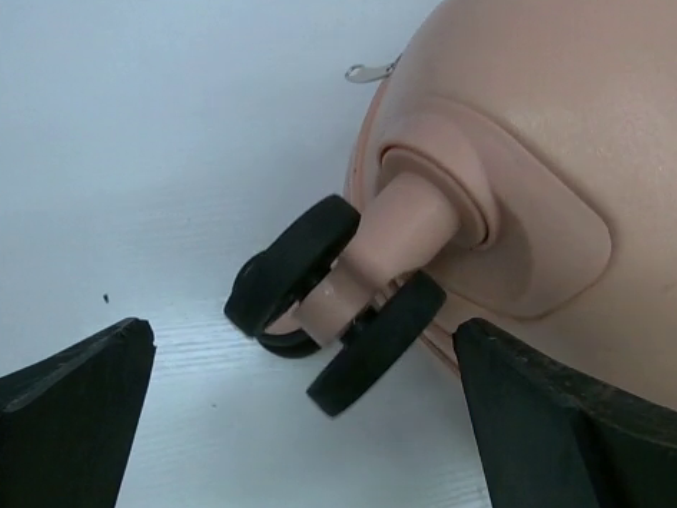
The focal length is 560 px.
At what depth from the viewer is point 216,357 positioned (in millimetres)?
338

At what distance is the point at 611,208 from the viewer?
147mm

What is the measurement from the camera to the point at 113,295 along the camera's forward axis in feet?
1.104

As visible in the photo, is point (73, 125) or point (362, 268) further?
point (73, 125)

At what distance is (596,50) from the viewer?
150 millimetres

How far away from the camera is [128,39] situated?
1.221 ft

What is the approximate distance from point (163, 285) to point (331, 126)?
0.491 ft

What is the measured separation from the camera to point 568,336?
0.167 metres

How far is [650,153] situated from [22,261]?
33.2 cm

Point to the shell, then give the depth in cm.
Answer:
[609, 99], 14.7 cm

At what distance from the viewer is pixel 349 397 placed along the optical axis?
14.7 cm

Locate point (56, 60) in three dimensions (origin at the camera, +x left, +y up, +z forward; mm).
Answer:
(185, 127, 363)

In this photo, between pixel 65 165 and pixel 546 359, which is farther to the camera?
pixel 65 165

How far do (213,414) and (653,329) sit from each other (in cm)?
25.2

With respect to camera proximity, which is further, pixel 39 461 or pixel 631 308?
pixel 631 308

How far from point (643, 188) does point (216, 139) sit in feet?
0.906

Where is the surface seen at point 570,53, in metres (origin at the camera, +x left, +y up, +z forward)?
(-0.062, 0.054, 0.151)

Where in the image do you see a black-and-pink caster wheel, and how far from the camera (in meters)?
(329, 306), 0.147 meters

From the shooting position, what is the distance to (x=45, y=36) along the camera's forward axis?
366mm
